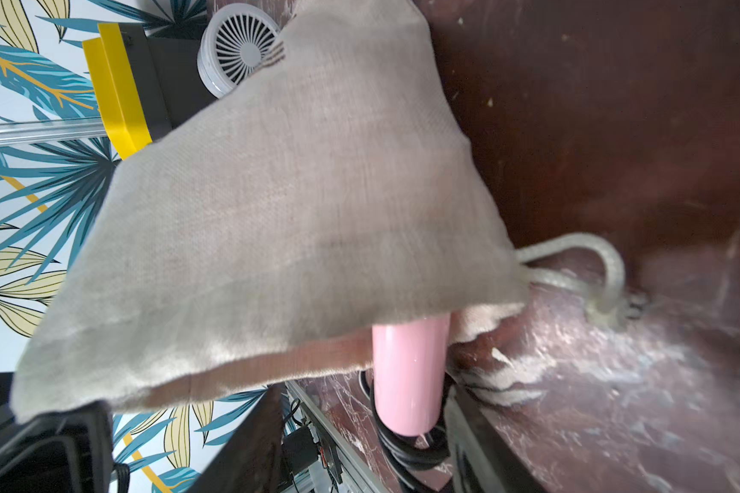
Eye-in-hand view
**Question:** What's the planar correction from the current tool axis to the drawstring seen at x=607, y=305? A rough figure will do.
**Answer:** Right: 8 cm, up: 3 cm.

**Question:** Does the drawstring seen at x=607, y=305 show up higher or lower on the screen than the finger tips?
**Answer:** Higher.

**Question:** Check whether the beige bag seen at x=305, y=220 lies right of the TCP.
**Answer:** No.

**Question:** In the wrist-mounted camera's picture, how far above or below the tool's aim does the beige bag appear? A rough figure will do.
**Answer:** Up: 5 cm.

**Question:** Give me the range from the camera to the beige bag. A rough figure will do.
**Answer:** About 8 cm.

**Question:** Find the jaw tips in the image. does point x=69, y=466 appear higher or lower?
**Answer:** Lower.

